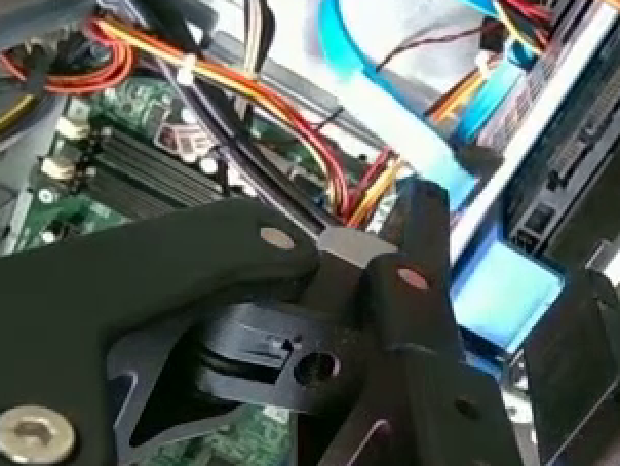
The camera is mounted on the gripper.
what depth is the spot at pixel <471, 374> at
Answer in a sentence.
Looking through the camera, the spot at pixel <471, 374> is about 9.4 cm away.

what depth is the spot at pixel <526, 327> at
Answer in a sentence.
Looking through the camera, the spot at pixel <526, 327> is about 21.1 cm away.

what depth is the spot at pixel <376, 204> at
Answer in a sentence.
Looking through the camera, the spot at pixel <376, 204> is about 29.9 cm away.

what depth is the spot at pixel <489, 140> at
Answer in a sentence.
Looking through the camera, the spot at pixel <489, 140> is about 24.9 cm away.

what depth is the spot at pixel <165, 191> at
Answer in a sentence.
Looking through the camera, the spot at pixel <165, 191> is about 37.1 cm away.

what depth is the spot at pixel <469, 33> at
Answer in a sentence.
Looking through the camera, the spot at pixel <469, 33> is about 32.8 cm away.

